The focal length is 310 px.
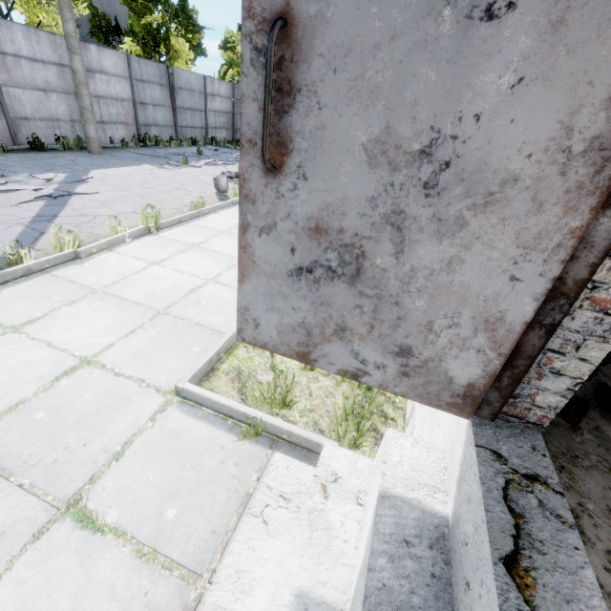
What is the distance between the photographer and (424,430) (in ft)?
6.83

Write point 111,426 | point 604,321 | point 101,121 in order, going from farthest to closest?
point 101,121
point 111,426
point 604,321

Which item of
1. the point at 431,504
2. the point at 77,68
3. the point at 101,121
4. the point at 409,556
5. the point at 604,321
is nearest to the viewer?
the point at 604,321

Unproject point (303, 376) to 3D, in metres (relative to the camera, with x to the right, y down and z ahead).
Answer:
(-0.02, 0.73, 3.14)

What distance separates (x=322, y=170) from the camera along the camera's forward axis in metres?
1.09

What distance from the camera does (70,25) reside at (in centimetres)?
1016

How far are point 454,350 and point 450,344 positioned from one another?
4 centimetres

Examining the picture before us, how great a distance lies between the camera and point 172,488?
2078mm

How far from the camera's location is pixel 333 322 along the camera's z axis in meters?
1.36

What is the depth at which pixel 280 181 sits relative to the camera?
1155mm

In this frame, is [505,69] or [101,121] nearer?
[505,69]

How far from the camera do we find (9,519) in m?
1.82

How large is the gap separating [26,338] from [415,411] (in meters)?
3.82

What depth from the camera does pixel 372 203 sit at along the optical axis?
42.5 inches

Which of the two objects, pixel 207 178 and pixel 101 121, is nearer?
pixel 207 178

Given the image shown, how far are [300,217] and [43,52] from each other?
53.3ft

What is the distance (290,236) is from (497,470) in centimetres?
121

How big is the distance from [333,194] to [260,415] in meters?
1.96

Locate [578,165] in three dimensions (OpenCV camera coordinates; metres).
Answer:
(0.76, -0.39, 0.85)

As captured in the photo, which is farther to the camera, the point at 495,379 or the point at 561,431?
the point at 561,431

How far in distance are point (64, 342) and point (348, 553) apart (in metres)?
3.26

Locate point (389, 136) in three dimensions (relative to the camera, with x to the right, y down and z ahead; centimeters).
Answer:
(27, -54, 97)

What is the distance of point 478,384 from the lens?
4.14 feet
